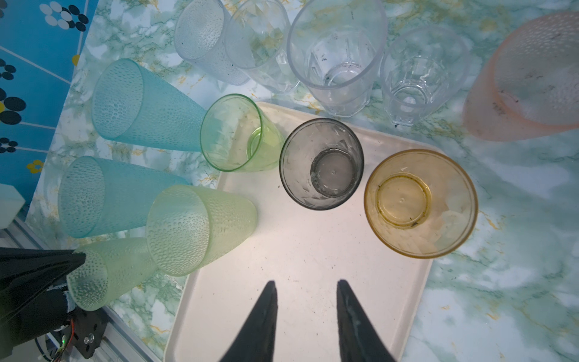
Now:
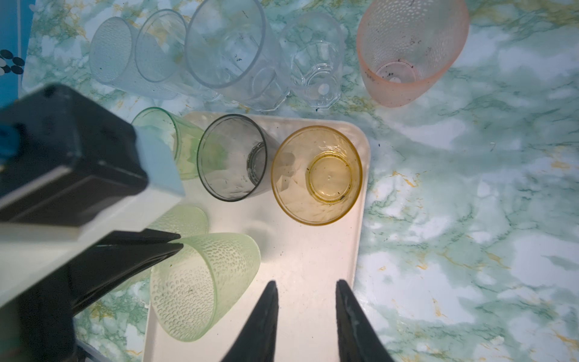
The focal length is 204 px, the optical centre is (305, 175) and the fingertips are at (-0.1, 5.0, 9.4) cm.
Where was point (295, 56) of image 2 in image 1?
[391, 67]
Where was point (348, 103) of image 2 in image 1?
[433, 125]
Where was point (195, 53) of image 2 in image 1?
[296, 47]
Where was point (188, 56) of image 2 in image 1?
[291, 49]
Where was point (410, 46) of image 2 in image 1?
[523, 79]
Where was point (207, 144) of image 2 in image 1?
[291, 143]
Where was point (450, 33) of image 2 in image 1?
out of view
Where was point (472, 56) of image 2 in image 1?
out of view
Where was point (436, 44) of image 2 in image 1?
[566, 84]
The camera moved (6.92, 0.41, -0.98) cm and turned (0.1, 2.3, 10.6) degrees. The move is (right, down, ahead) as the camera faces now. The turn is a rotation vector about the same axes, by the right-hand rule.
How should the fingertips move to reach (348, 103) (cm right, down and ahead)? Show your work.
In image 1: (433, 125)
Lens distortion: small
With the camera's turn undone = (433, 125) rotated by (-0.1, -2.3, -10.6) degrees = (411, 105)
Disparity in x = 411 - 348 = 63 px
Pixels from centre = 411 - 305 = 106 px
Depth = (focal length * move right - pixels from centre * move ahead) / disparity = (204 * 6.92 - 106 * (-0.98)) / 63 = (1411.68 - (-103.88)) / 63 = 1515.56 / 63 = 24.1 cm
Right of the camera ~ 5.0 cm
Down from the camera ~ -8.0 cm
Offset = (right, down, depth) - fingertips = (5.0, -8.0, 24.1) - (-0.1, 5.0, 9.4) = (5.1, -13.0, 14.7) cm
Between the fingers? no
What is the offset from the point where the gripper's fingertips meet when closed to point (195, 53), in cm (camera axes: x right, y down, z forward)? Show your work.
In image 1: (296, 47)
Lens distortion: small
With the camera's turn undone = (296, 47) rotated by (-0.1, -2.3, -10.6) degrees = (264, 51)
Disparity in x = 264 - 195 = 69 px
Pixels from centre = 264 - 305 = -41 px
Depth = (focal length * move right - pixels from centre * move ahead) / disparity = (204 * 6.92 - (-41) * (-0.98)) / 69 = (1411.68 - 40.18) / 69 = 1371.5 / 69 = 19.9 cm
Right of the camera ~ -10.9 cm
Down from the camera ~ -11.2 cm
Offset = (right, down, depth) - fingertips = (-10.9, -11.2, 19.9) - (-0.1, 5.0, 9.4) = (-10.8, -16.2, 10.5) cm
Between the fingers? no
